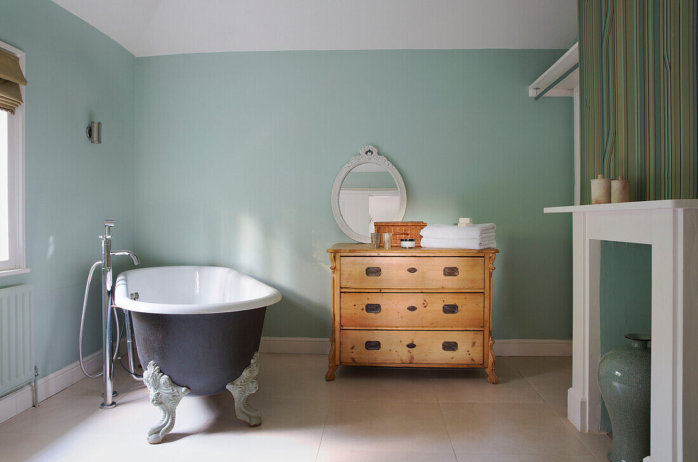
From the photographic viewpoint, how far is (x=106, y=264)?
8.30 ft

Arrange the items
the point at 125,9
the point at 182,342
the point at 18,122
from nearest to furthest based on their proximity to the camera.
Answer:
the point at 182,342, the point at 18,122, the point at 125,9

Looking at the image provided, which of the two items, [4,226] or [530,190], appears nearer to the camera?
[4,226]

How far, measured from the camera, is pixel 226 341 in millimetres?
2066

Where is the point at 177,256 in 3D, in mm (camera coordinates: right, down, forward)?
(-1378, 206, 3508)

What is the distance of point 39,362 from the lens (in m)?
2.54

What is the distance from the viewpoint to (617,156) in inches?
80.3

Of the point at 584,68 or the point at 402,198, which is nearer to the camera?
the point at 584,68

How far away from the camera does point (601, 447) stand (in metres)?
2.01

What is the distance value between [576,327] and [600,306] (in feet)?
0.60

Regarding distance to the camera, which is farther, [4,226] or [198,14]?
[198,14]

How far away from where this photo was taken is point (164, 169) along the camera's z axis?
11.5 feet

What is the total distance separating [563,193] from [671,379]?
2.07 meters

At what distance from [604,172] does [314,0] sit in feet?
7.31

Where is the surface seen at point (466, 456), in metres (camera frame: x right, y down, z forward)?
(0.52, 1.01, 1.95)

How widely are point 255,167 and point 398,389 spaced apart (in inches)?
77.1

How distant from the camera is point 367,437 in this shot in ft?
6.98

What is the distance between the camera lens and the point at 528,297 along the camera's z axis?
3389 mm

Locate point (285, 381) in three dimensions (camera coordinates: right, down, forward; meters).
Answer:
(-0.42, 0.98, 2.85)

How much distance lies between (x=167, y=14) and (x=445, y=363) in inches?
125

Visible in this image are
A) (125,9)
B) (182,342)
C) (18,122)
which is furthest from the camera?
(125,9)

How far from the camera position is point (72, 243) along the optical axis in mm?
2807

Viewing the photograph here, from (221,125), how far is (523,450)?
9.74 feet
